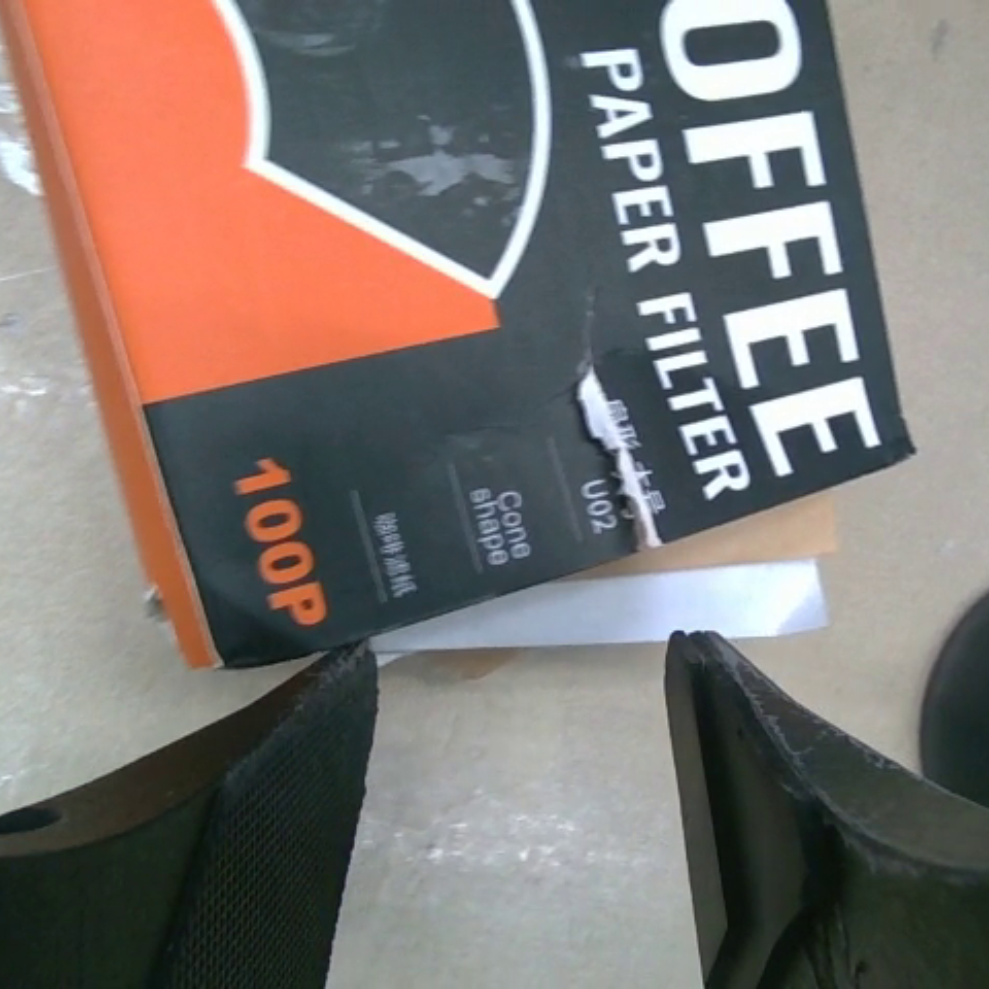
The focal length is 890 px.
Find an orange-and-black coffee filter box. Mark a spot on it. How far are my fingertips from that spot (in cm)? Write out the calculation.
Where the fingertips would meet: at (537, 648), depth ≈ 14.8 cm
Orange-and-black coffee filter box: at (464, 231), depth ≈ 13.9 cm
Ahead = object depth - fingertip depth = 13.9 - 14.8 = -0.9 cm
Right of the fingertips ≈ -1.1 cm
Down from the fingertips ≈ -6.7 cm
Straight-line distance = √(ahead² + right² + down²) = √((-0.9)² + (-1.1)² + (-6.7)²) = 6.8 cm
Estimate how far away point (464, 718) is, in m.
0.199
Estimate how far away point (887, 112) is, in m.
0.231
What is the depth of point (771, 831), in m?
0.087
